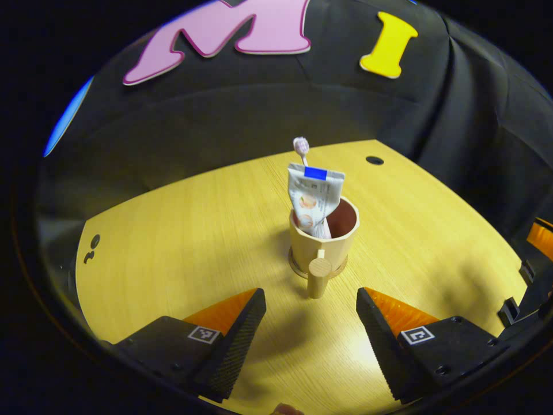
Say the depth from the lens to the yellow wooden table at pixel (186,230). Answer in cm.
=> Approximately 33.3 centimeters.
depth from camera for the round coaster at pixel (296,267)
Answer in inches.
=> Roughly 10.1 inches from the viewpoint.
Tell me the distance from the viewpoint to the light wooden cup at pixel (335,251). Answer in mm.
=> 183 millimeters, roughly.
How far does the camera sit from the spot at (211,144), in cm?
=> Depth: 39.2 centimeters.
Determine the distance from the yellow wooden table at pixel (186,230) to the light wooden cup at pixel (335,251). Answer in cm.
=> Best guess: 28.5 centimeters.
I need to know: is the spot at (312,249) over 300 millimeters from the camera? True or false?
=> False.
